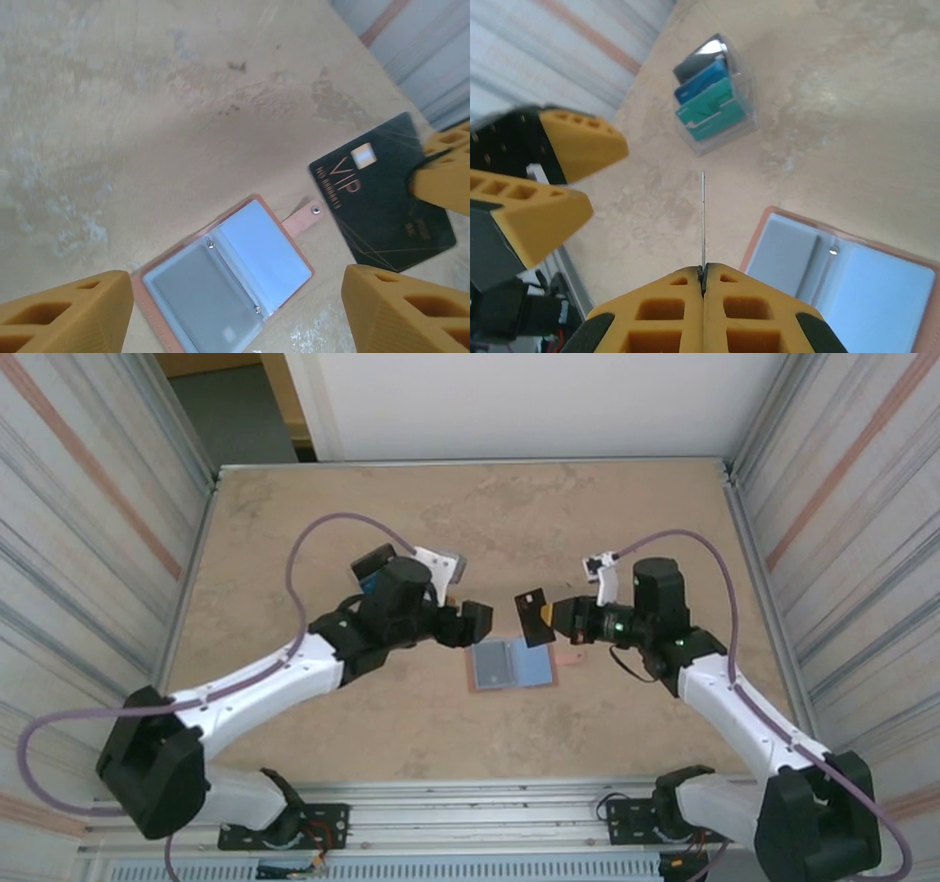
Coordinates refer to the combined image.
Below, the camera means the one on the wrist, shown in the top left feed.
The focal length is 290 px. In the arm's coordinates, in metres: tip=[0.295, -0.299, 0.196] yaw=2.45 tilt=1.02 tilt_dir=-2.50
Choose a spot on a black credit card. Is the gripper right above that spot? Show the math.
Black credit card: at (382, 198)
Where the gripper would land: (157, 314)
Offset right in the image ≈ 0.082 m
Offset up in the image ≈ 0.045 m
Image right, in the arm's axes = (cos(yaw), sin(yaw)) = (cos(2.45), sin(2.45)) = (-0.770, 0.638)
Image up, in the arm's axes = (-sin(yaw), cos(yaw)) = (-0.638, -0.770)
Move = offset right * image right + offset up * image up = 0.082 * (-0.770, 0.638) + 0.045 * (-0.638, -0.770) = (-0.092, 0.018) m
Target = tip + move = (0.295, -0.299) + (-0.092, 0.018) = (0.203, -0.281) m
Distance to move = sqrt((-0.092)^2 + 0.018^2) = 0.094 m
Lined up (within 0.02 m)? 0.094 >= 0.02, so no
